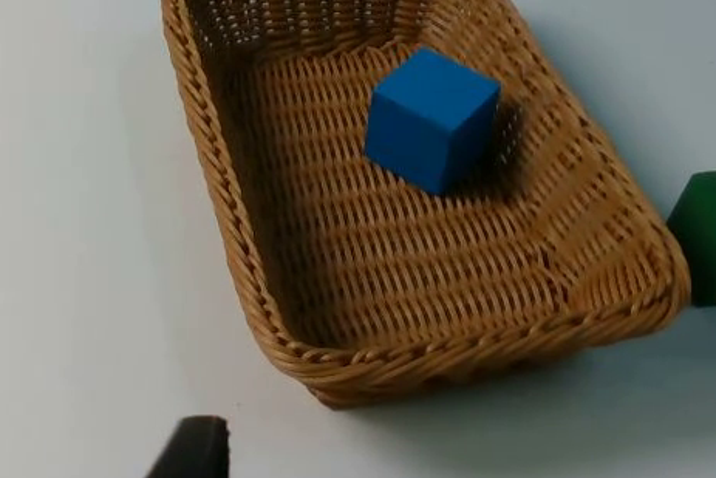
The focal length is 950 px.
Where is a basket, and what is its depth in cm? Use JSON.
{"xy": [381, 288], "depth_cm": 48.3}
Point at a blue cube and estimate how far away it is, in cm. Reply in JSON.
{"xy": [432, 110], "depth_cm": 49.3}
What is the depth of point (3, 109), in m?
0.578
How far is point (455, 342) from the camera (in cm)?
39.9
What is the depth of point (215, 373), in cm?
45.8
